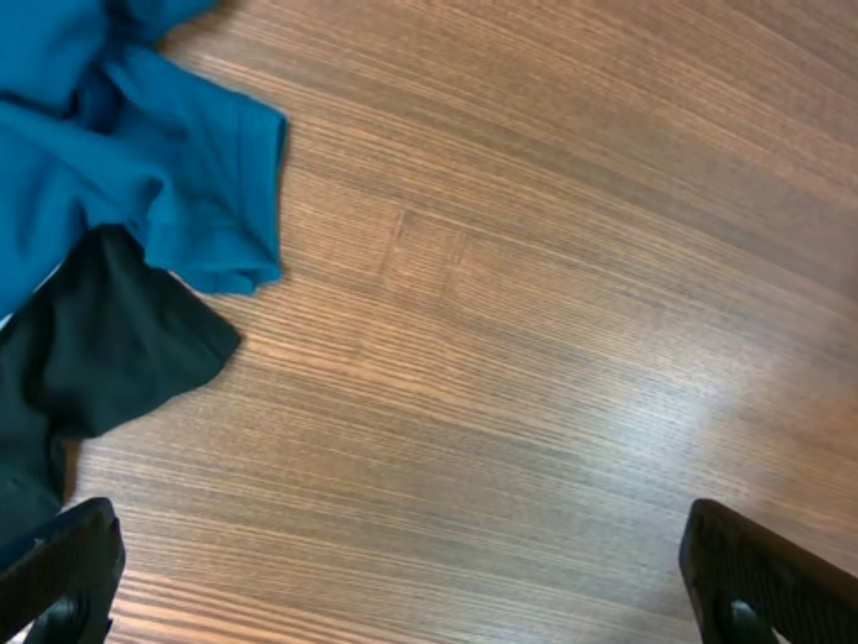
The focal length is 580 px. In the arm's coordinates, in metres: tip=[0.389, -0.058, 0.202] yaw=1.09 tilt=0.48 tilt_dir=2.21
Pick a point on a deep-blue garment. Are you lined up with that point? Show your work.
Deep-blue garment: at (25, 133)
Spot straight below the gripper: (314, 374)
Error right in the image ≈ -0.120 m
Error up in the image ≈ 0.104 m
Image right, in the arm's axes = (cos(yaw), sin(yaw)) = (cos(1.09), sin(1.09)) = (0.462, 0.887)
Image up, in the arm's axes = (-sin(yaw), cos(yaw)) = (-0.887, 0.462)
Move = error right × image right + error up × image up = -0.120 × (0.462, 0.887) + 0.104 × (-0.887, 0.462) = (-0.148, -0.058) m
New position = tip + move = (0.389, -0.058) + (-0.148, -0.058) = (0.241, -0.116) m
Length of the move = √((-0.148)² + (-0.058)²) = 0.159 m
Lined up (within 0.02 m)? 0.159 ≥ 0.02, so no
